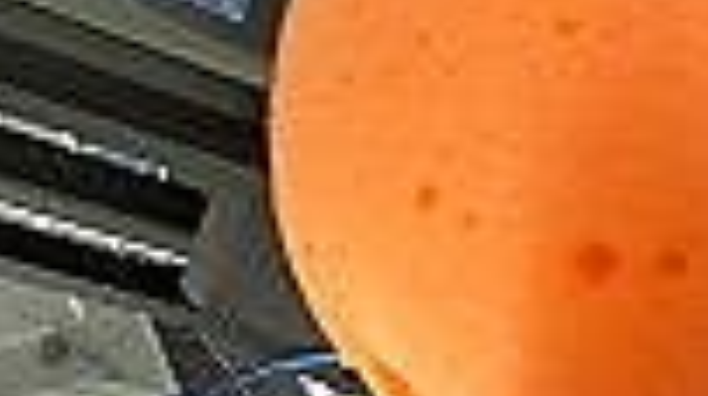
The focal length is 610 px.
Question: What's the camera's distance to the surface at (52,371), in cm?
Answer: 108.3 cm

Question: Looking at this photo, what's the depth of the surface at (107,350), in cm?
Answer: 112.6 cm

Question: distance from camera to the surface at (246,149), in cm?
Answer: 23.2 cm

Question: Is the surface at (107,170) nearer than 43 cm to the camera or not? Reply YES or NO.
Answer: YES

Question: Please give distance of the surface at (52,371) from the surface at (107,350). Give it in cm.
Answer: 8.8 cm

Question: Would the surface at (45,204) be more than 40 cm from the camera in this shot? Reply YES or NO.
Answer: NO

